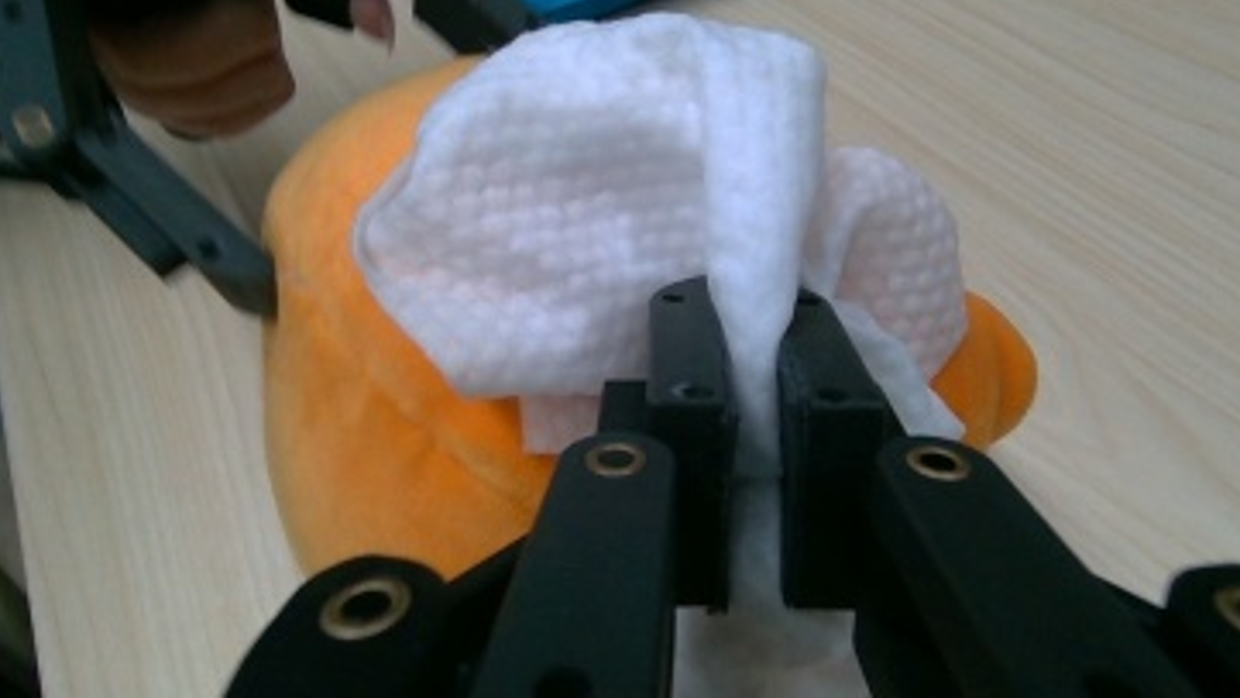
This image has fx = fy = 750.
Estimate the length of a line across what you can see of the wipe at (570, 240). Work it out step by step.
Actual size ≈ 9.2 cm
Endpoints: (355, 233), (956, 253)
Size in pixels = √((956 - 355)² + (253 - 233)²) = 601 px
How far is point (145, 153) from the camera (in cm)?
13.1
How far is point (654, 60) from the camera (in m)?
0.099
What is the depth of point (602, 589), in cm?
5.3
